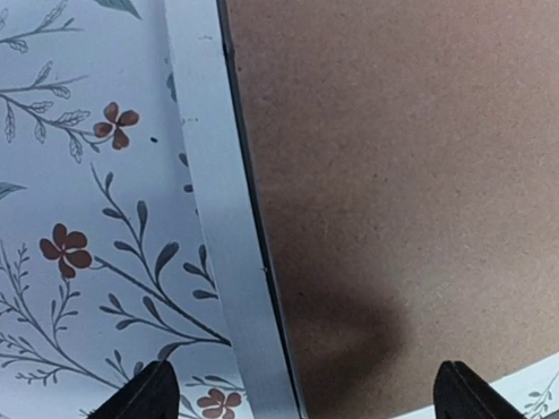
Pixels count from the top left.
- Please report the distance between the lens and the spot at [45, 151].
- About 0.114 m from the camera.
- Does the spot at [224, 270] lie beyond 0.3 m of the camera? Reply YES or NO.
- NO
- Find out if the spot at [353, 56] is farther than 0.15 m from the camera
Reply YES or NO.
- NO
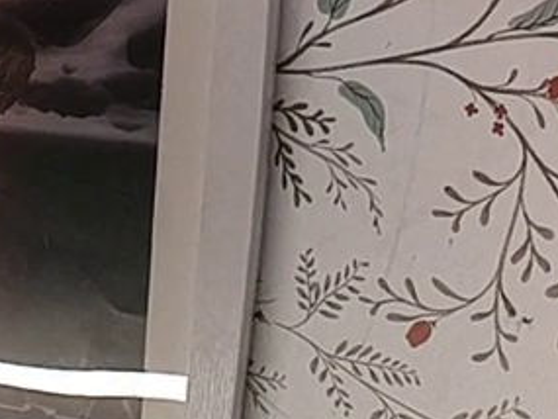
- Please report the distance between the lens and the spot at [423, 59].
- About 0.208 m from the camera.
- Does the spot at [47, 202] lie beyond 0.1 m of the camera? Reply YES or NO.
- YES
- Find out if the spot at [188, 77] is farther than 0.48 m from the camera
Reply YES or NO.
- NO
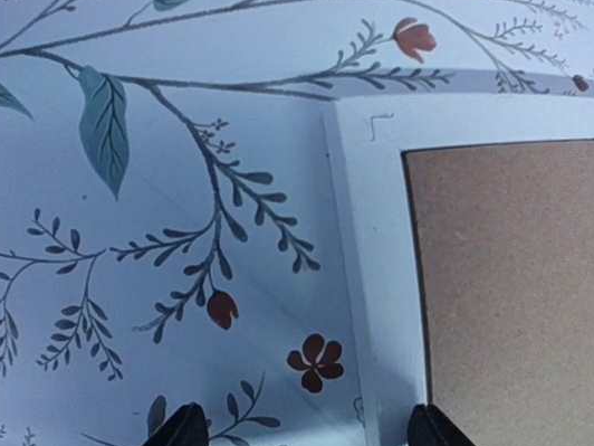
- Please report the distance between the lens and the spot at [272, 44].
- About 0.103 m from the camera.
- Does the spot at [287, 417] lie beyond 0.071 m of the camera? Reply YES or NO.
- YES
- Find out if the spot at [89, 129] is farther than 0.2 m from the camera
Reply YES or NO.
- NO
